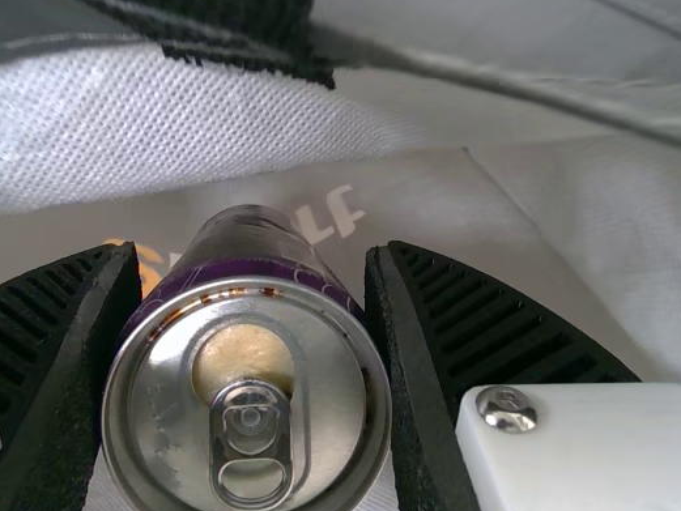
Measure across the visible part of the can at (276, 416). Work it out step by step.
True span ≈ 5.6 cm
Edges: (140, 307), (368, 489)
Span in pixels = sqrt((368 - 140)^2 + (489 - 307)^2) = 292 px
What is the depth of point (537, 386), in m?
0.068
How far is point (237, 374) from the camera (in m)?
0.093
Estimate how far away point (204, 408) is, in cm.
9.3
